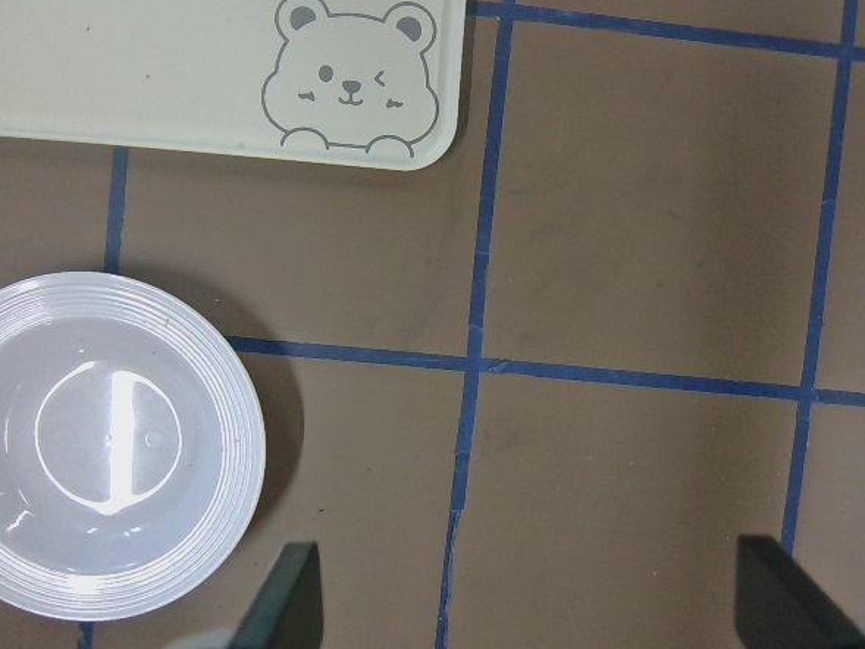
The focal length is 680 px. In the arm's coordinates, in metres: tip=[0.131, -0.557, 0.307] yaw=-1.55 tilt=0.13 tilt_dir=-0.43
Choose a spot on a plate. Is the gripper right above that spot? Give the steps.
Plate: at (132, 447)
Spot straight below the gripper: (467, 395)
Offset right in the image ≈ -0.225 m
Offset up in the image ≈ -0.027 m
Image right, in the arm's axes = (cos(yaw), sin(yaw)) = (cos(-1.55), sin(-1.55)) = (0.021, -1.000)
Image up, in the arm's axes = (-sin(yaw), cos(yaw)) = (1.000, 0.021)
Move = offset right * image right + offset up * image up = -0.225 * (0.021, -1.000) + (-0.027) * (1.000, 0.021) = (-0.032, 0.224) m
Goal = tip + move = (0.131, -0.557) + (-0.032, 0.224) = (0.099, -0.333) m
Distance to move = sqrt((-0.032)^2 + 0.224^2) = 0.226 m
Lined up (within 0.02 m)? 0.226 >= 0.02, so no
